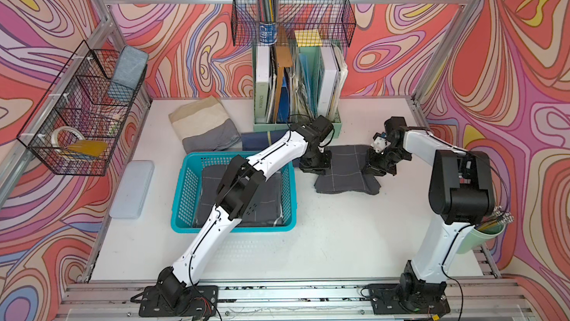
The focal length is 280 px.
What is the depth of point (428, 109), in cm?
120.7
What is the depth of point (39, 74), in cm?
68.7
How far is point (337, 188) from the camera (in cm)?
93.5
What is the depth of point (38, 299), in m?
0.681
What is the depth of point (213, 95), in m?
1.216
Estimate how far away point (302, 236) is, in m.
0.865
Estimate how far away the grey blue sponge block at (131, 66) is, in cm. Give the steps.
Real size: about 11.8 cm
Endpoints: (122, 85), (140, 48)
Size in pixels = sqrt((140 - 122)^2 + (85 - 48)^2) = 41 px
Depth = focal length * real size / size in pixels = 280 * 11.8 / 41 = 80.6 cm
